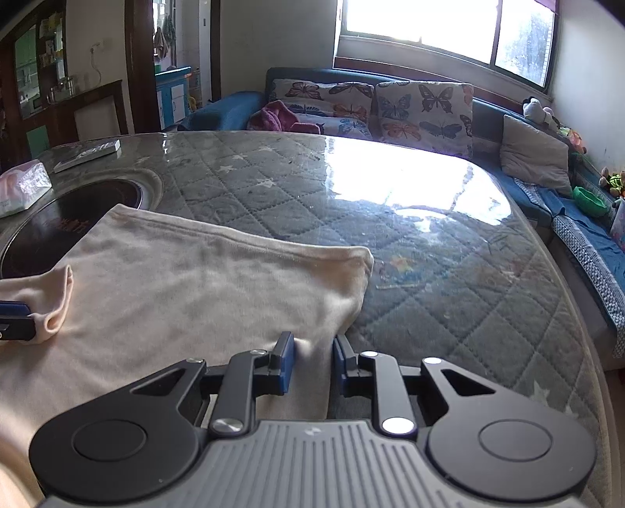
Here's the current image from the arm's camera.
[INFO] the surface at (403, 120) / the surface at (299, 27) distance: 0.93 m
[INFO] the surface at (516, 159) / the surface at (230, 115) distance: 1.70 m
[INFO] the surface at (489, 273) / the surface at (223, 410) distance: 0.26 m
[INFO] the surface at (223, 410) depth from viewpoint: 0.06 m
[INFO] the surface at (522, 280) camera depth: 0.23 m
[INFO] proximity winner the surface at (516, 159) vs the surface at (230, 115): the surface at (230, 115)
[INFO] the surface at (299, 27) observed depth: 1.37 m
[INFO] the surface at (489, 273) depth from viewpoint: 0.23 m
